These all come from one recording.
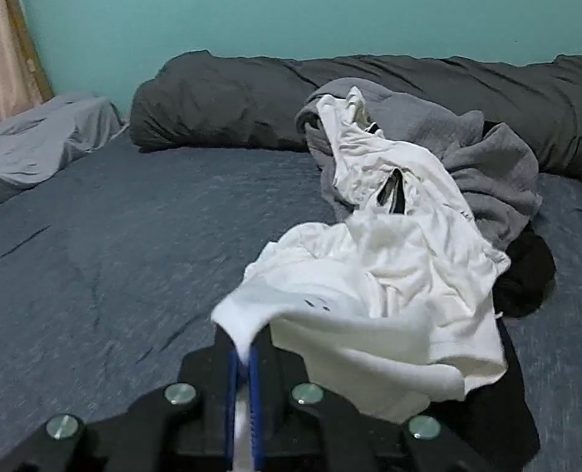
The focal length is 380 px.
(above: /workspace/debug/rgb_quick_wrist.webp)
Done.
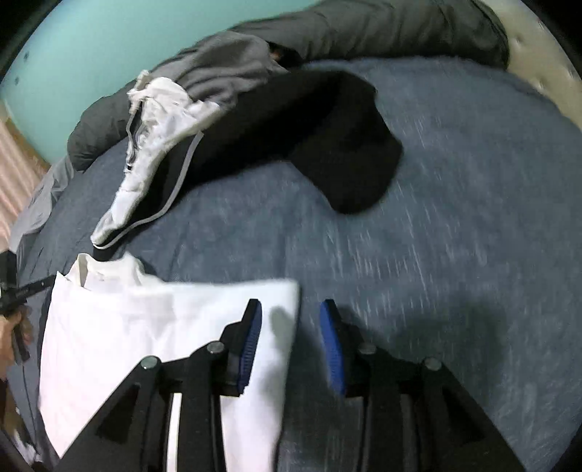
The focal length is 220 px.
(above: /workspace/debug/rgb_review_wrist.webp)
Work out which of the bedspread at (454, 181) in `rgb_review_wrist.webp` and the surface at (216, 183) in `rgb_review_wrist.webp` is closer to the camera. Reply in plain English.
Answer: The bedspread at (454, 181) in `rgb_review_wrist.webp` is nearer.
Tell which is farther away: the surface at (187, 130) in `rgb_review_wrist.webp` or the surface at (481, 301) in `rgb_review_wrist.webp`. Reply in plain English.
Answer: The farther one is the surface at (187, 130) in `rgb_review_wrist.webp`.
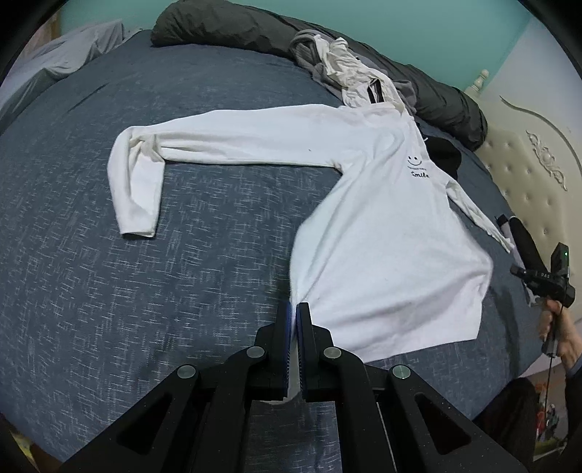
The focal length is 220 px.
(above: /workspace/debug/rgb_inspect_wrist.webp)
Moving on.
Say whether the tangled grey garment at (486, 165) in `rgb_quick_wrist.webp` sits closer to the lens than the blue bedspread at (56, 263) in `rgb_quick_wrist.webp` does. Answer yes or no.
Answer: yes
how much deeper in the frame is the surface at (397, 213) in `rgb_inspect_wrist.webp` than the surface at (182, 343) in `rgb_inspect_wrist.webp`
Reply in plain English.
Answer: It's 175 mm deeper.
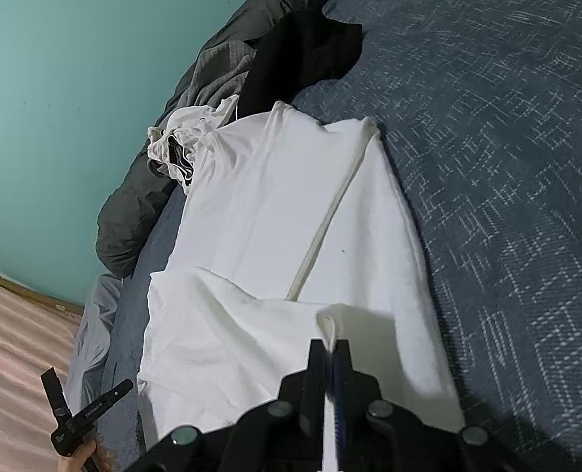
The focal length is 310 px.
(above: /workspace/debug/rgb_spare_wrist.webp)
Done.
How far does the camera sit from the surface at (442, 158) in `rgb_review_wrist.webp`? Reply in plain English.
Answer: The camera is 176 mm from the surface at (442, 158) in `rgb_review_wrist.webp`.
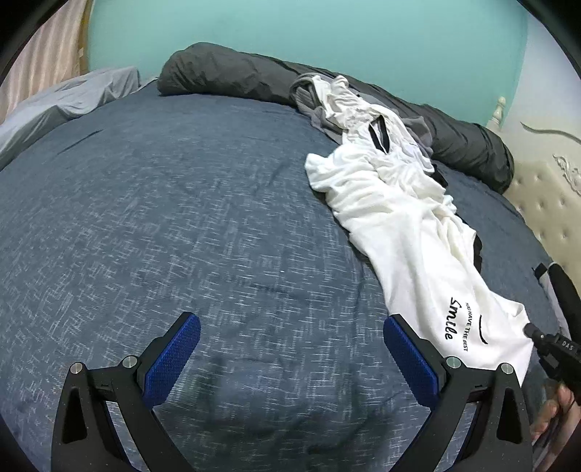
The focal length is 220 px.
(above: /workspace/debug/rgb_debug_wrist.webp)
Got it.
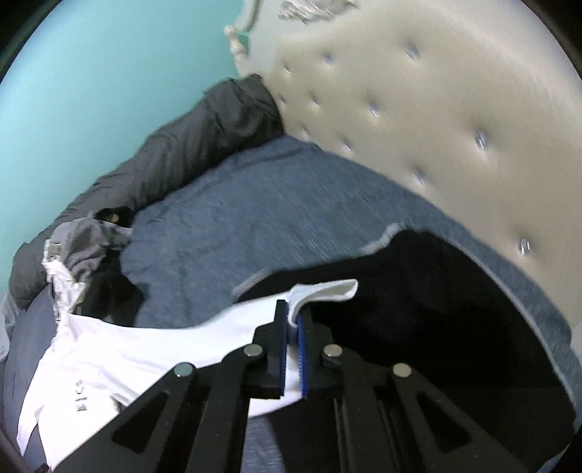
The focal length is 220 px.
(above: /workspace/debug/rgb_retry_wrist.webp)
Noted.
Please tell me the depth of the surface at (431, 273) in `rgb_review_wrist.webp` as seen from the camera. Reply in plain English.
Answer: The depth is 131 mm.
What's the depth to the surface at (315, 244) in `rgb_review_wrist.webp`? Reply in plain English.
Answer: It's about 170 mm away.
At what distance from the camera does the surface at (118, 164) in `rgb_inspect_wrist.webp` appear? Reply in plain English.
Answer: The camera is 198 mm from the surface at (118, 164) in `rgb_inspect_wrist.webp`.
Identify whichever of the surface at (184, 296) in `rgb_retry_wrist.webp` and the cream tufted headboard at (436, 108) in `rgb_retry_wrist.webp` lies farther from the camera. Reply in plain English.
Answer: The surface at (184, 296) in `rgb_retry_wrist.webp` lies farther out.
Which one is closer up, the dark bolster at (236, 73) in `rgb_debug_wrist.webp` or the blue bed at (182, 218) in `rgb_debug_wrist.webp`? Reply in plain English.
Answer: The blue bed is the nearer one.
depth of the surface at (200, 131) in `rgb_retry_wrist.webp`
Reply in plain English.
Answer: Approximately 621 mm.
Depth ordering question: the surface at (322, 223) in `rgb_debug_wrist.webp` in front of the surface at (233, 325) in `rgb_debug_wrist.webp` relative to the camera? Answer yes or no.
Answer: no
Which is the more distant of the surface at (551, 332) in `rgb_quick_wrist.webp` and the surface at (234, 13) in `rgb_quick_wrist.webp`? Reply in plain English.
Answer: The surface at (234, 13) in `rgb_quick_wrist.webp` is further away.
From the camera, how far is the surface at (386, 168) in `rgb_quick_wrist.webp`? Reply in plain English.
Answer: Depth: 538 mm.
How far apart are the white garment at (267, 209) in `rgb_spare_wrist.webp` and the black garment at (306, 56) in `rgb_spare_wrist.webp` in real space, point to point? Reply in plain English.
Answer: I'd say 217 mm.
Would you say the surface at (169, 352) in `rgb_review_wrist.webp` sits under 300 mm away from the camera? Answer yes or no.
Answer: yes
